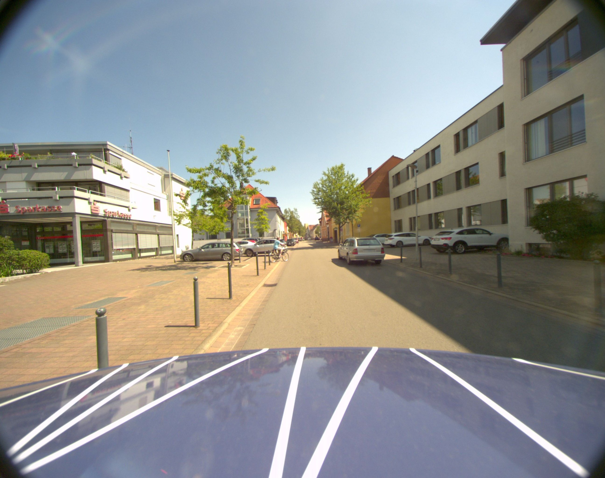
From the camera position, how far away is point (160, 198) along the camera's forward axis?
76.7ft

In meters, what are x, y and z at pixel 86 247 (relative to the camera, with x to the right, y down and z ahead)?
(-19.53, 0.54, 19.15)

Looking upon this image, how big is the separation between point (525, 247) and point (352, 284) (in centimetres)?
1057

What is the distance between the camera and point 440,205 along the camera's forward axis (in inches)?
834

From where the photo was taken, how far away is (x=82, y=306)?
223 inches

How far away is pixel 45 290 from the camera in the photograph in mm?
7948

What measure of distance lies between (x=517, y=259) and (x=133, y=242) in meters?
26.0

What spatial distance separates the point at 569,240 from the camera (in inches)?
310

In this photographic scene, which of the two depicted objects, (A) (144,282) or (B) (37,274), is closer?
(A) (144,282)

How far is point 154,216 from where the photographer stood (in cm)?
2132

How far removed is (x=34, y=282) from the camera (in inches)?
398

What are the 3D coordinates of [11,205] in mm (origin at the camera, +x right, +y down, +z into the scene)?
(-18203, -2255, 13236)

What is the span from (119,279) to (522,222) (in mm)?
20198

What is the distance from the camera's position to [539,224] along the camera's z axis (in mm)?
8531

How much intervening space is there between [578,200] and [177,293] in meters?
14.6

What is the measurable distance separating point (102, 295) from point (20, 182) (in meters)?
16.7

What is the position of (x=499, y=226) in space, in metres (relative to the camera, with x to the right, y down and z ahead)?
(13.92, -1.04, 15.09)

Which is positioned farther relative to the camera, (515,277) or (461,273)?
(461,273)

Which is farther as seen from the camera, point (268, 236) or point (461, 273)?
point (268, 236)

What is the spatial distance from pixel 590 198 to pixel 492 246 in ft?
15.7

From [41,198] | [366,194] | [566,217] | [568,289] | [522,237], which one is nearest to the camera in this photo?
[568,289]

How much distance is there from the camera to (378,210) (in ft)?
107

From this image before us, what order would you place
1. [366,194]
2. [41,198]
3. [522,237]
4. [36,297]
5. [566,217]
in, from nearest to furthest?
[36,297]
[566,217]
[522,237]
[41,198]
[366,194]
